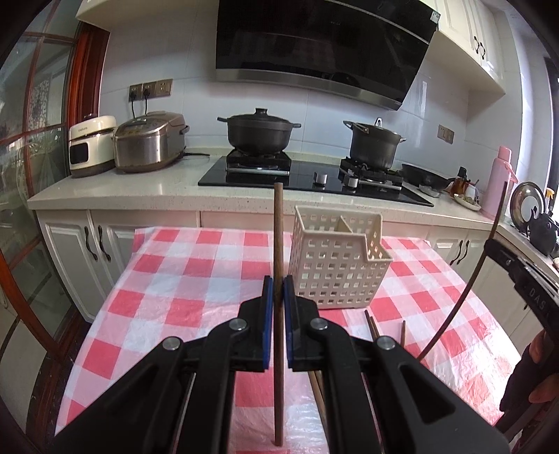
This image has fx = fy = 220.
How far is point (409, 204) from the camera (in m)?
0.620
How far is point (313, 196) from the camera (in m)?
0.545
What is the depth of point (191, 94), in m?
0.834
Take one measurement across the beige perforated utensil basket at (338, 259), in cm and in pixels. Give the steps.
True size ≈ 16.2 cm
Edges: (336, 308), (345, 209)
Size in the image = √((345 - 336)² + (308 - 209)²) = 99 px
